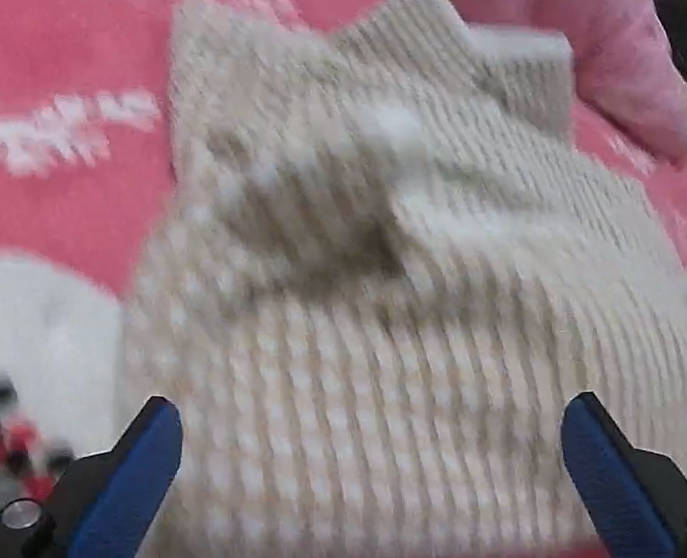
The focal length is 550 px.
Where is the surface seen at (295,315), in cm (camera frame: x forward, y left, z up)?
(21.3, 1.9, -1.4)

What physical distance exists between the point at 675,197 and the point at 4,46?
78.0cm

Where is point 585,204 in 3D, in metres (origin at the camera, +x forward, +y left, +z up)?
(0.381, -0.179, 0.055)

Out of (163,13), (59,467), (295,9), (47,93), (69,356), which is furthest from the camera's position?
(295,9)

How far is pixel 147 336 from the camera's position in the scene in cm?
18.5

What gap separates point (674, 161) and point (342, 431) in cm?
83.8

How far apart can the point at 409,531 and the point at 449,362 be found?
6.8cm

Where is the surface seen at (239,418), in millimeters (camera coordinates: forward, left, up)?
(176, 34, -46)

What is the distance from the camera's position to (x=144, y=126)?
0.266 metres

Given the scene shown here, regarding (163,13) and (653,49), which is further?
(653,49)

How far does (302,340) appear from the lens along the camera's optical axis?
8.07 inches

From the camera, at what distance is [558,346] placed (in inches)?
8.57

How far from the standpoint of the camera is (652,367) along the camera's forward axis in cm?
22.8

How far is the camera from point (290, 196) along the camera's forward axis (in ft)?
0.736

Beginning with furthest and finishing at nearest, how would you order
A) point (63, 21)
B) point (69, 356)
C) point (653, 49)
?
point (653, 49)
point (63, 21)
point (69, 356)

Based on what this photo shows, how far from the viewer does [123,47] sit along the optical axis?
299mm

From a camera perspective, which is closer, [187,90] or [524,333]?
[524,333]

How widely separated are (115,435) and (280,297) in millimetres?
85

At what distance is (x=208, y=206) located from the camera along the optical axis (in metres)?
0.224

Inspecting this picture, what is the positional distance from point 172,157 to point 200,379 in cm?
12.2

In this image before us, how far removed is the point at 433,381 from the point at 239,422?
0.075 metres

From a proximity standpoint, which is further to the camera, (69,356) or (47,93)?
(47,93)

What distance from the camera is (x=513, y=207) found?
31.1cm
